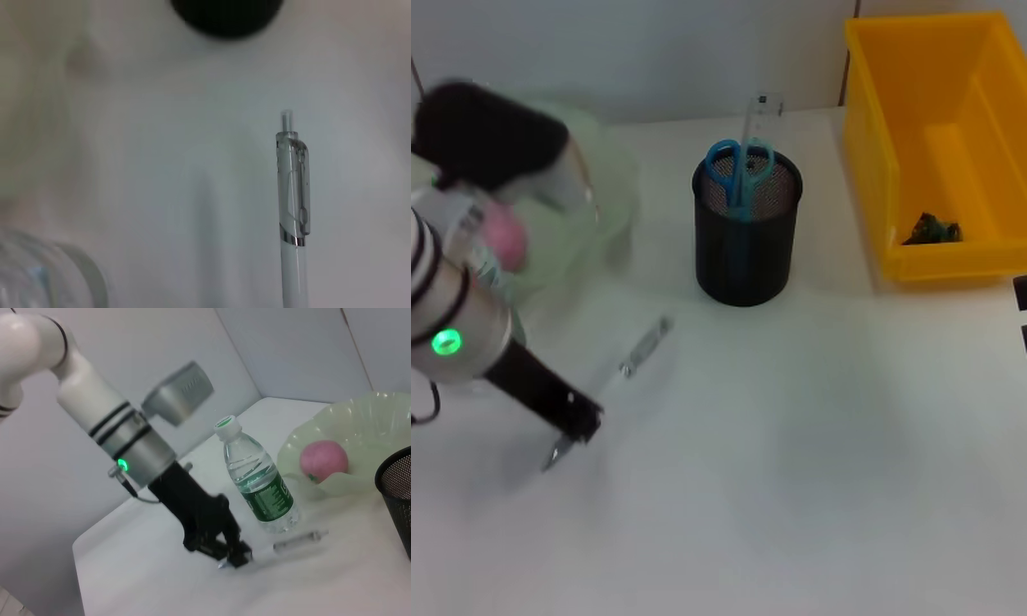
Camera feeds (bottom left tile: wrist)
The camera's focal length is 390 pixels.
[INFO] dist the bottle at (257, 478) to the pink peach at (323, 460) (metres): 0.110
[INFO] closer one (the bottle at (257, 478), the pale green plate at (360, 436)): bottle
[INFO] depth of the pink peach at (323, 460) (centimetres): 55.0
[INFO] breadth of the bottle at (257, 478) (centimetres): 6.0
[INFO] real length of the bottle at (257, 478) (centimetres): 18.1
